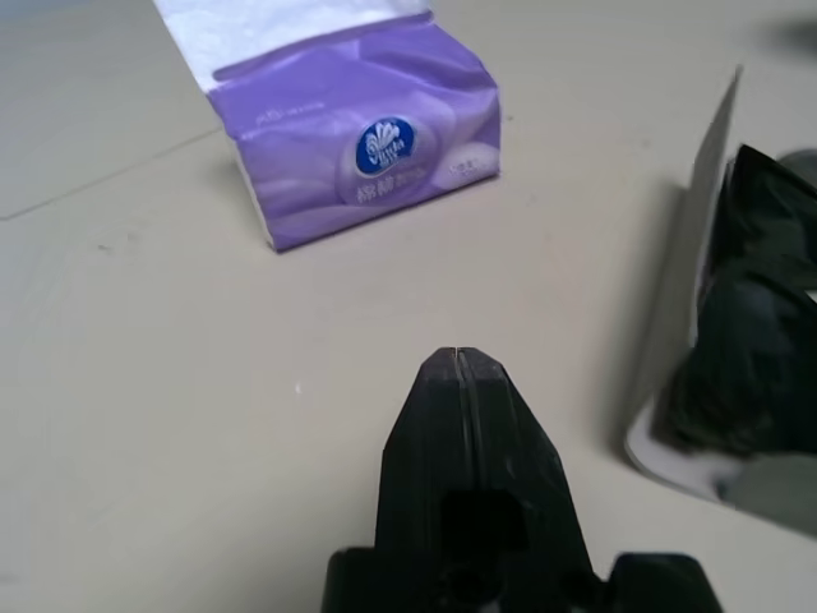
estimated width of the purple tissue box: 11.3 cm
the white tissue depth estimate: 21.1 cm
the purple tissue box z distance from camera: 20.4 cm
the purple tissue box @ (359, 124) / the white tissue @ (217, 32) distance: 7.5 cm
